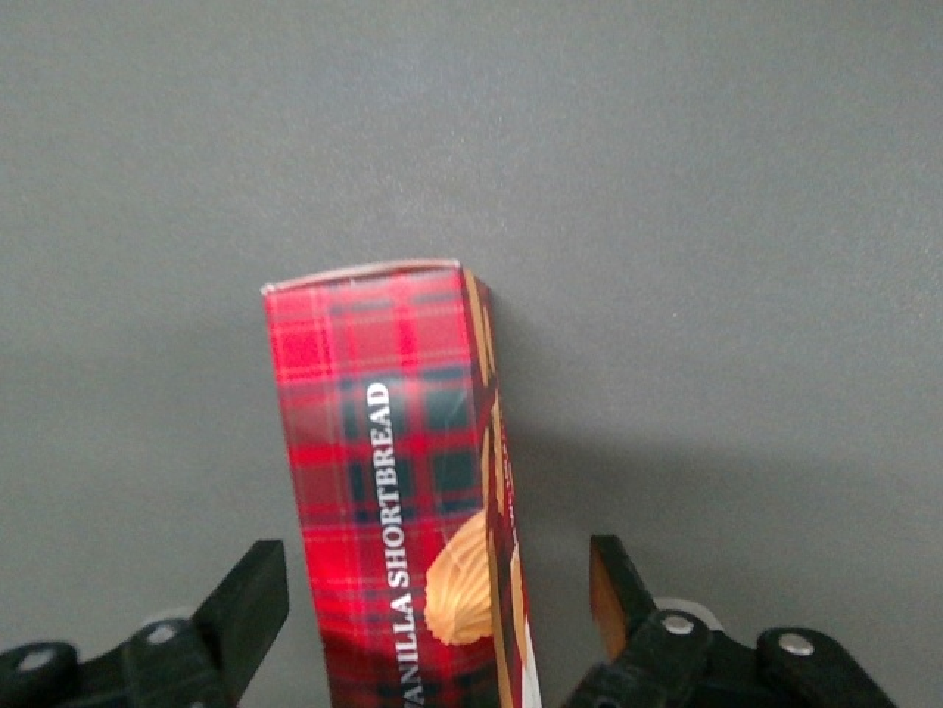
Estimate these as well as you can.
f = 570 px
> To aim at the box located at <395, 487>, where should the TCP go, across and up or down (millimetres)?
About 4 millimeters to the left and 35 millimeters up.
